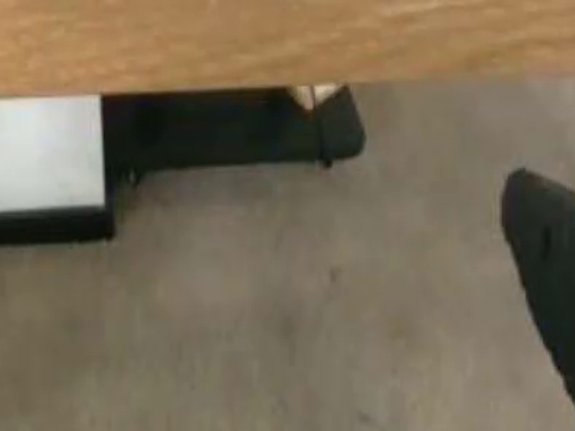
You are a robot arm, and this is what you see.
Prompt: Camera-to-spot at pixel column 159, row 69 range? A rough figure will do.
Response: 14 centimetres.

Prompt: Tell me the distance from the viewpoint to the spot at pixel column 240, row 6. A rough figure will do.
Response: 13 centimetres.

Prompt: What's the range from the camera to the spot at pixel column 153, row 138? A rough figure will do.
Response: 118 centimetres.

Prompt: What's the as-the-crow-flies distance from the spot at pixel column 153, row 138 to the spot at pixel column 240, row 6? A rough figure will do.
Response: 107 centimetres.

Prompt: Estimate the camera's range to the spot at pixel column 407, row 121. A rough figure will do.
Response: 134 centimetres.

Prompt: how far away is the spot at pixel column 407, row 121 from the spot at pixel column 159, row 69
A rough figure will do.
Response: 124 centimetres.

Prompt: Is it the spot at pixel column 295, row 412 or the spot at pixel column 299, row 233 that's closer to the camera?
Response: The spot at pixel column 295, row 412.

